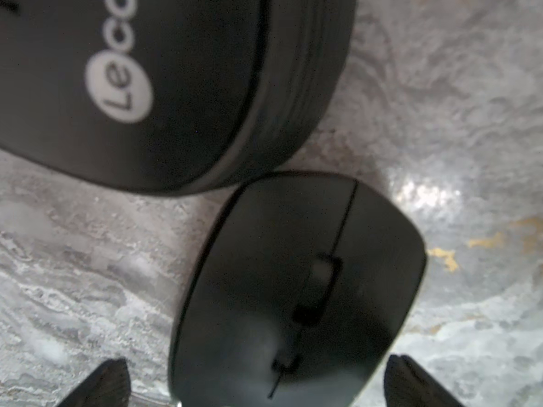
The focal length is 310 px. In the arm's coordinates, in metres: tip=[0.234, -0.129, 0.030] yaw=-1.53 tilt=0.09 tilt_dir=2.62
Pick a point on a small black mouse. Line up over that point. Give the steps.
Small black mouse: pixel (305, 283)
Where the gripper would land: (256, 367)
Error right in the image ≈ 0.012 m
Error up in the image ≈ 0.039 m
Image right, in the arm's axes = (cos(yaw), sin(yaw)) = (cos(-1.53), sin(-1.53)) = (0.041, -0.999)
Image up, in the arm's axes = (-sin(yaw), cos(yaw)) = (0.999, 0.041)
Move = error right · image right + error up · image up = 0.012 · (0.041, -0.999) + 0.039 · (0.999, 0.041) = (0.039, -0.010) m
New position = tip + move = (0.234, -0.129) + (0.039, -0.010) = (0.273, -0.139) m
Distance to move = √(0.039² + (-0.010)²) = 0.040 m
Already lined up (within 0.02 m)? 0.040 ≥ 0.02, so no
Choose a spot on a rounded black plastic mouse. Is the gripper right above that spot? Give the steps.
Rounded black plastic mouse: pixel (133, 45)
Where the gripper would land: (256, 367)
Error right in the image ≈ -0.014 m
Error up in the image ≈ 0.088 m
Image right, in the arm's axes = (cos(yaw), sin(yaw)) = (cos(-1.53), sin(-1.53)) = (0.041, -0.999)
Image up, in the arm's axes = (-sin(yaw), cos(yaw)) = (0.999, 0.041)
Move = error right · image right + error up · image up = -0.014 · (0.041, -0.999) + 0.088 · (0.999, 0.041) = (0.087, 0.018) m
New position = tip + move = (0.234, -0.129) + (0.087, 0.018) = (0.321, -0.111) m
Distance to move = √(0.087² + 0.018²) = 0.089 m
Lined up (within 0.02 m)? 0.089 ≥ 0.02, so no
